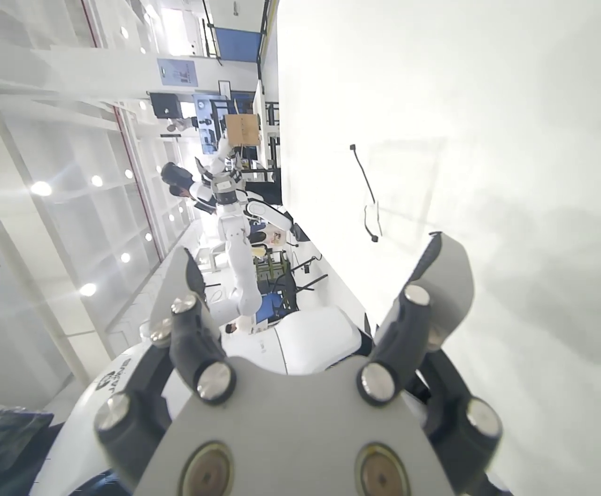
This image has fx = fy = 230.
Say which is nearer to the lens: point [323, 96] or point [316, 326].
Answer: point [323, 96]
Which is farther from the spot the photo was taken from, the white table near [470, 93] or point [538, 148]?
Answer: the white table near [470, 93]
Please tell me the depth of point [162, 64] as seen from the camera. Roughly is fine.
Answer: roughly 3458 millimetres
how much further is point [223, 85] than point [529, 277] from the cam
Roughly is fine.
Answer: roughly 3770 millimetres
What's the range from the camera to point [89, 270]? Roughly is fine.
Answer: roughly 3516 millimetres
